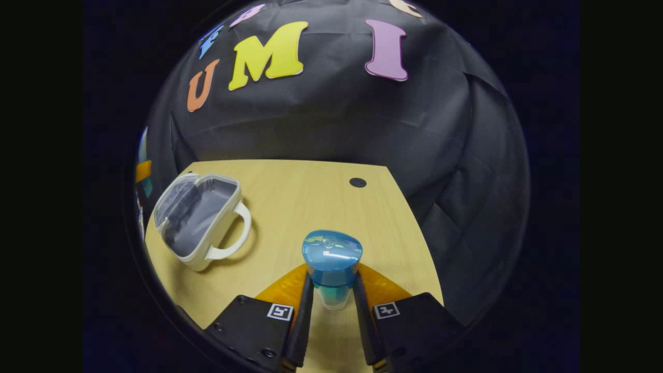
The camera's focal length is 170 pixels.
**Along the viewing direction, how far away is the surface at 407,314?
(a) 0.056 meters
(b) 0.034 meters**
(a)

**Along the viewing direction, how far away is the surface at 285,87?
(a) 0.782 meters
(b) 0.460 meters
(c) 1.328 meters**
(b)

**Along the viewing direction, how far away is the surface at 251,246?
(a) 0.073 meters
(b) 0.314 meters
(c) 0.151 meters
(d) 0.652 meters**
(b)

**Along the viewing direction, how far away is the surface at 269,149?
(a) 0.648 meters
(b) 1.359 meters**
(a)

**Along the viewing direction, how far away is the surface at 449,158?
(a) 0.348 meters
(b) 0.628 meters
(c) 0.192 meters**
(b)

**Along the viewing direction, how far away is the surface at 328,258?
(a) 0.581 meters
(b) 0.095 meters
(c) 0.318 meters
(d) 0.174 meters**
(b)

